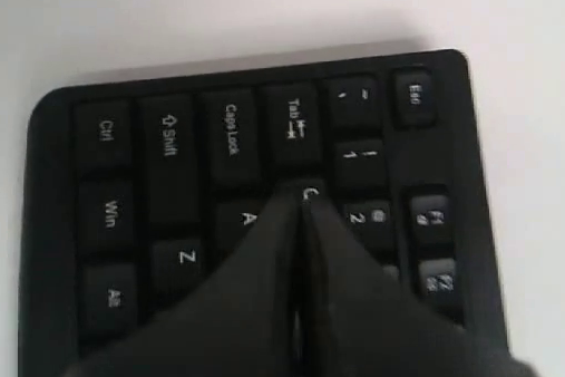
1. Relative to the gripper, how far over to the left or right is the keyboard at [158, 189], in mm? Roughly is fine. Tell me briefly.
The arm's lateral step to align the jaws with the keyboard at [158, 189] is 41mm left.
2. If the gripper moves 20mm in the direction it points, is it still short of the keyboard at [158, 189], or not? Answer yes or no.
Yes.
